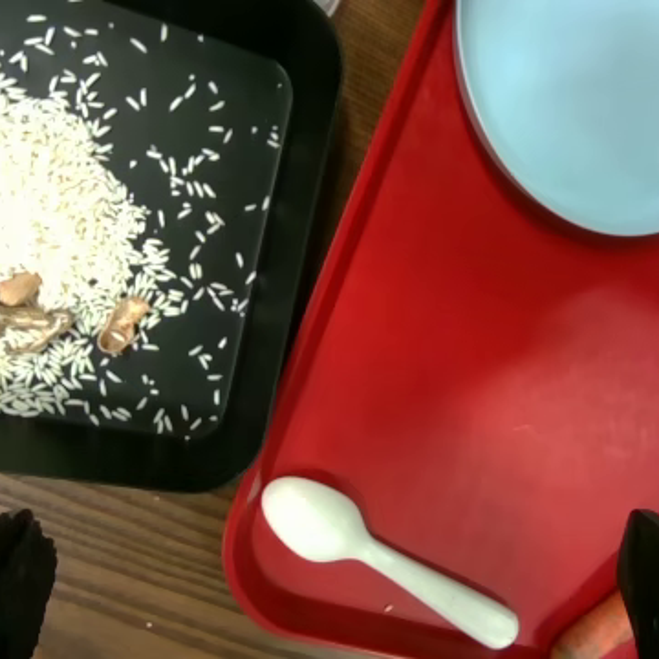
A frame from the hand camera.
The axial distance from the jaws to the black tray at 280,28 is eighteen centimetres.
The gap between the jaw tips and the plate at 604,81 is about twenty-eight centimetres.
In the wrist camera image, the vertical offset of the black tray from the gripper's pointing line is eight centimetres up.
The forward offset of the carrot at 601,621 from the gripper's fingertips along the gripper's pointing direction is fourteen centimetres.
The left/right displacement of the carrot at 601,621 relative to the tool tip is fourteen centimetres to the right.
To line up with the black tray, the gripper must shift left.
